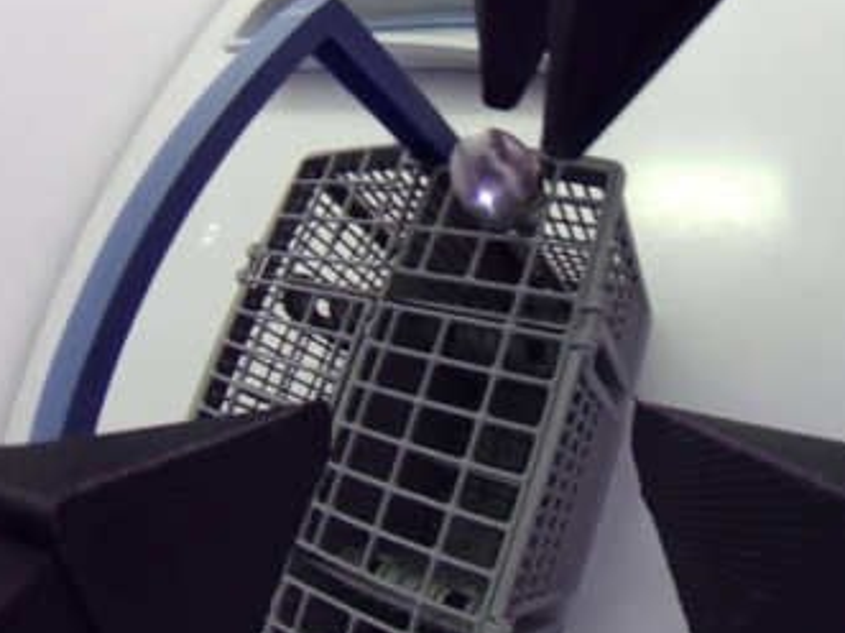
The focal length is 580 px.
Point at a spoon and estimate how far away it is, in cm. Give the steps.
Pixel: (493, 174)
Endpoints: (493, 128), (500, 227)
Apparent size = √((500 - 493)² + (227 - 128)²) = 99 px
True size ≈ 3.2 cm
Depth = focal length · true size / apparent size = 580 · 3.2 / 99 = 18.7 cm
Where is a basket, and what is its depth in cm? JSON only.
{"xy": [440, 437], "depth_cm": 18.0}
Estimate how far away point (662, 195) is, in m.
0.317
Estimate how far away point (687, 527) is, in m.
0.080
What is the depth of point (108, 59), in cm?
56.7
